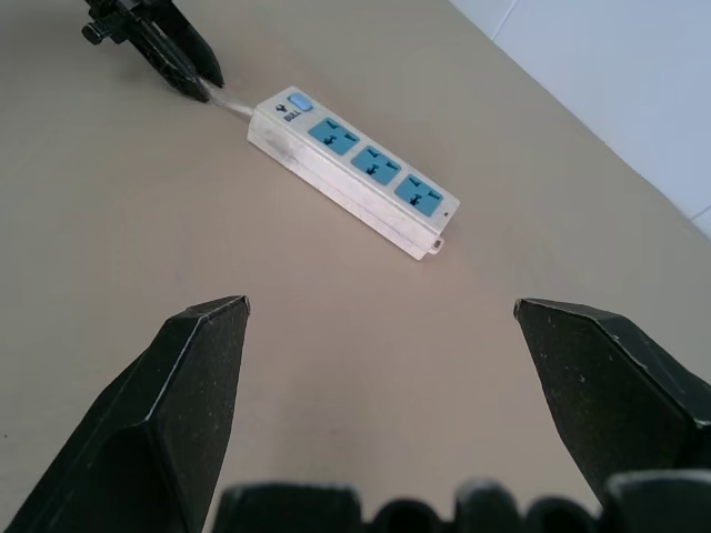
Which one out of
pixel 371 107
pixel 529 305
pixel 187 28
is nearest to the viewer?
pixel 529 305

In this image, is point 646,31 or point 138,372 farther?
point 646,31

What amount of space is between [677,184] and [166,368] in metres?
0.673

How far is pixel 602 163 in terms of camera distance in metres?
0.582

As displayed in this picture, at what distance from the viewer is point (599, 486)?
7.3 cm

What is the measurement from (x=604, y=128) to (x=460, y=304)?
393 millimetres

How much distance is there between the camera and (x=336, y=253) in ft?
1.138

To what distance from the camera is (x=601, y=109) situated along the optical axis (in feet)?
1.865

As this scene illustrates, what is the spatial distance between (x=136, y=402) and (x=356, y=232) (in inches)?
12.27

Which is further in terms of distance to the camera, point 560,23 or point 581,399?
point 560,23

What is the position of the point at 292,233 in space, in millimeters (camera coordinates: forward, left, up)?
(341, 44, 25)

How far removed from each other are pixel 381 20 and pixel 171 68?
359 millimetres

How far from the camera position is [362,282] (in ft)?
1.119

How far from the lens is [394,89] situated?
48.4cm

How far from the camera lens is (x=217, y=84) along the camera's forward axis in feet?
1.228

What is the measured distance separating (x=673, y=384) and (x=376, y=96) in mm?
443

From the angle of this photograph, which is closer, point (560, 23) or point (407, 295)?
point (407, 295)

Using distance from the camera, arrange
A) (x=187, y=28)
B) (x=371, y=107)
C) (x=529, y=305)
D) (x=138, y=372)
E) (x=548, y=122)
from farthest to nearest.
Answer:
(x=548, y=122), (x=371, y=107), (x=187, y=28), (x=529, y=305), (x=138, y=372)

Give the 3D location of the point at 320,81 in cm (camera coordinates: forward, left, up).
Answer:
(43.8, 2.9, 18.5)

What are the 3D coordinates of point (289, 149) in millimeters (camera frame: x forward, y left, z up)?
(345, 47, 92)

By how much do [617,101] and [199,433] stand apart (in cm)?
65.1

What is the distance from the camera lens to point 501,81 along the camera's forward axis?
2.058ft

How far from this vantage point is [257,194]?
0.348 m
